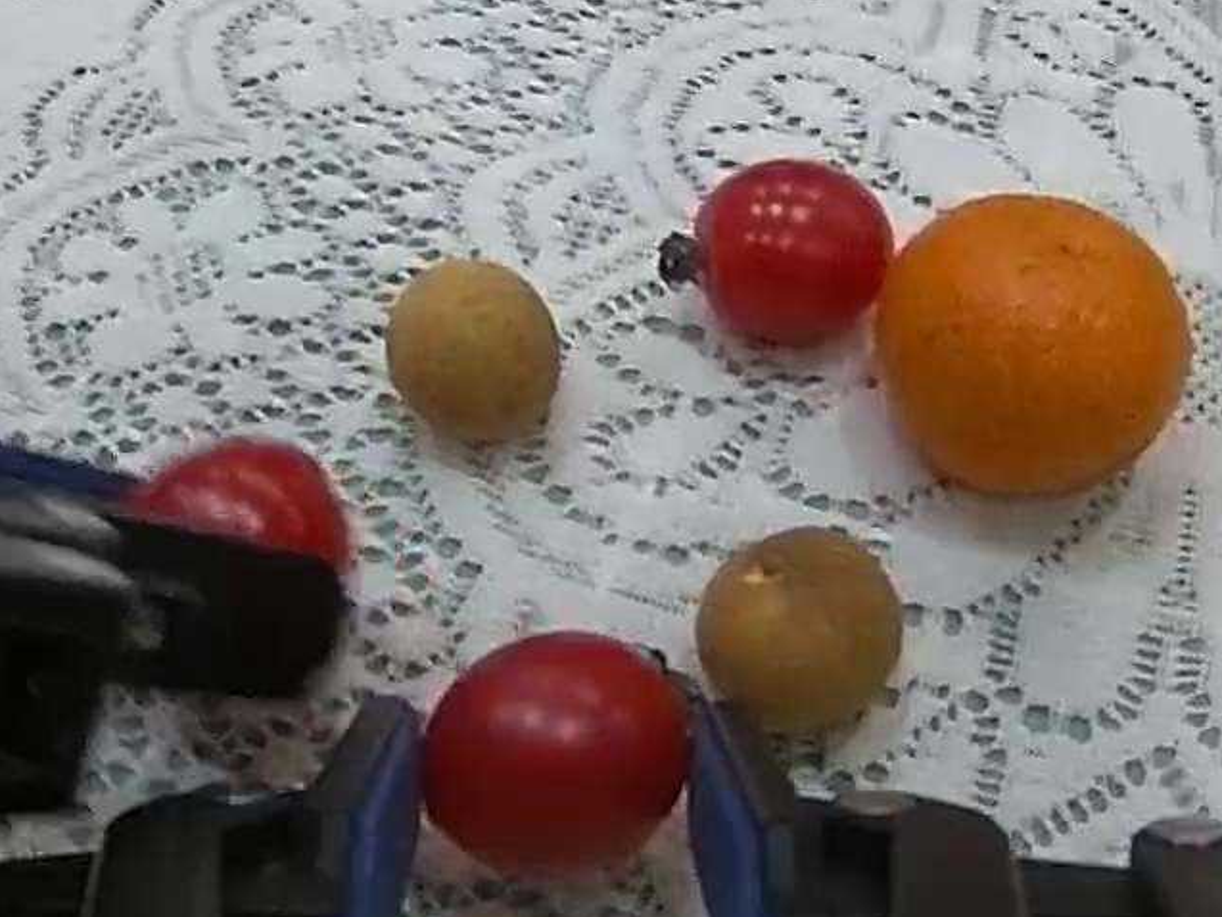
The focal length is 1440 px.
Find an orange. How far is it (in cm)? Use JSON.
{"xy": [1033, 327], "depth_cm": 19.4}
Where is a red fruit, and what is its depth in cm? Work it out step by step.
Position in the image: (553, 760)
Endpoints: (555, 632), (555, 875)
Apparent span = 875 - 632 = 243 px
Physical span ≈ 2.6 cm
Depth = focal length · physical span / apparent span = 1440 · 2.6 / 243 = 15.4 cm
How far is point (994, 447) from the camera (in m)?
0.200
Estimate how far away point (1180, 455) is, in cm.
22.0
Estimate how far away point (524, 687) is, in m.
0.146
